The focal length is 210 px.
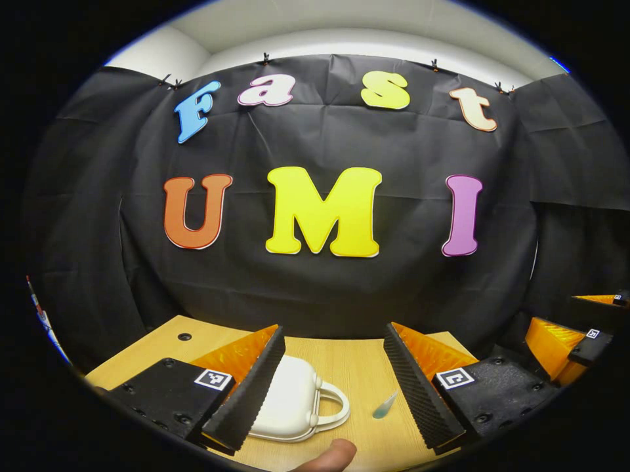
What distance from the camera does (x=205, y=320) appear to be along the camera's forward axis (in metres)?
0.679

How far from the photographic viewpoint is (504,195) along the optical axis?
0.515 m

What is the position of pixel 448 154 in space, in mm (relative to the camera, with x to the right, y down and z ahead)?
(439, -319, 552)

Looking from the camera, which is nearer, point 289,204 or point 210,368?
point 210,368

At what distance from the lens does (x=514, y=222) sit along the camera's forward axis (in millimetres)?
495

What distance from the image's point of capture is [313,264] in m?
0.618

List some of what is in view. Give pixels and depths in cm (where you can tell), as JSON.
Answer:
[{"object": "suitcase", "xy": [288, 400]}, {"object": "wooden table", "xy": [354, 357], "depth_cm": 52.2}]

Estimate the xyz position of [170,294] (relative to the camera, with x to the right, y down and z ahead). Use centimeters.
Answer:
(-60.6, 26.5, 68.6)

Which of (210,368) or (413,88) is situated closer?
(210,368)

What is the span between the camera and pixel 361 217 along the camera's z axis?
593mm

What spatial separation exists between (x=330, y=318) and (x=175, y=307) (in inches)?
25.51

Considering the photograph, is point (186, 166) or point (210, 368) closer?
point (210, 368)

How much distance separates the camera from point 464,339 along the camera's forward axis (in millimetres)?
570

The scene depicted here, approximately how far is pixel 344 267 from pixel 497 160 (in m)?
0.733

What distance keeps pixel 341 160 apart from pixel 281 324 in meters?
0.627

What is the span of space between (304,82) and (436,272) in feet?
2.946

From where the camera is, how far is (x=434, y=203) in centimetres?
56.5

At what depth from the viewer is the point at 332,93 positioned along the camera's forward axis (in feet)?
1.895
